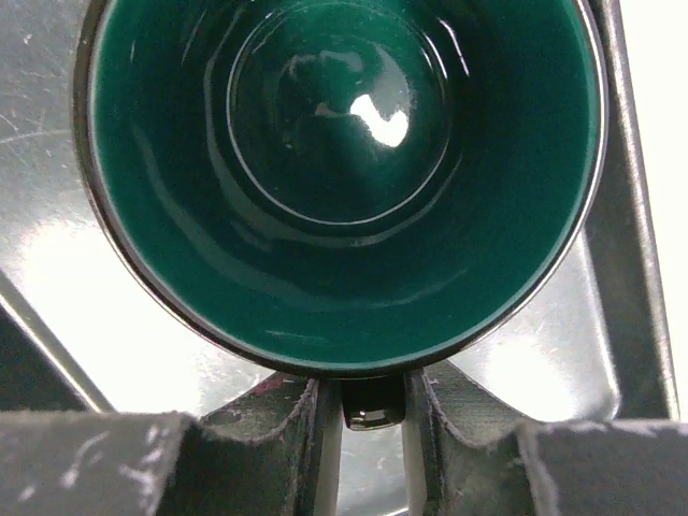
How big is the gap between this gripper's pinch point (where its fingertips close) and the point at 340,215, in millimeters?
38

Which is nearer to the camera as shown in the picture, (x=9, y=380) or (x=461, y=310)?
(x=461, y=310)

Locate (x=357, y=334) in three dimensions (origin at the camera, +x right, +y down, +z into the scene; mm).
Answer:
(3, 16, 99)

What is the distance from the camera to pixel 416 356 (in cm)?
8.9

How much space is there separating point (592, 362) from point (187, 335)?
0.175 meters

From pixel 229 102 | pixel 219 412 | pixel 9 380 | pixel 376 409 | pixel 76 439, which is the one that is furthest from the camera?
pixel 9 380

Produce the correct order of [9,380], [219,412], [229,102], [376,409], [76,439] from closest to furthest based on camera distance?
[76,439], [219,412], [376,409], [229,102], [9,380]

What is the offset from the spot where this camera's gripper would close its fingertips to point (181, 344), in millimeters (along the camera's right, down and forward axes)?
(-73, 13, 40)

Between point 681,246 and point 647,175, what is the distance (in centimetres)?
5.2

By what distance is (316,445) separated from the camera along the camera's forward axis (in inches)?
3.57

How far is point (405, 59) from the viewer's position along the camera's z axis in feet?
0.465

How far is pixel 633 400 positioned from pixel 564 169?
162mm

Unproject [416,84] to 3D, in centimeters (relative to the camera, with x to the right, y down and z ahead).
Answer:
(2.3, -5.4, 14.3)

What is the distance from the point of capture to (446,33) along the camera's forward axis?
132 mm

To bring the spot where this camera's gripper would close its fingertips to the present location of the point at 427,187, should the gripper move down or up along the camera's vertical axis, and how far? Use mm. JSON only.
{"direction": "up", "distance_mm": 44}

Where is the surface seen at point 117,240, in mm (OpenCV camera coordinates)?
(-39, -3, 85)

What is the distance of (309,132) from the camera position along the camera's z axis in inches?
5.93

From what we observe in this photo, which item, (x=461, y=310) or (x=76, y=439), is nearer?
(x=76, y=439)

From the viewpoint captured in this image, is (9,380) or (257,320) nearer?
(257,320)

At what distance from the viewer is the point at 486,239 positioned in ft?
0.361

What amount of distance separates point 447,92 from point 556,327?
11.4cm

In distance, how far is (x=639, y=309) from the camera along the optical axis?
0.169 metres

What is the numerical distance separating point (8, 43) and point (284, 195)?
0.303 ft

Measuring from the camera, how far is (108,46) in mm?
85

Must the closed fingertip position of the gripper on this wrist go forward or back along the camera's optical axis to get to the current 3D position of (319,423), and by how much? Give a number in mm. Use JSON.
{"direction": "back", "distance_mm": 55}

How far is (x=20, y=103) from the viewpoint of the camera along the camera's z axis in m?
0.154

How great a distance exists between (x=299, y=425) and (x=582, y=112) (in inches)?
3.04
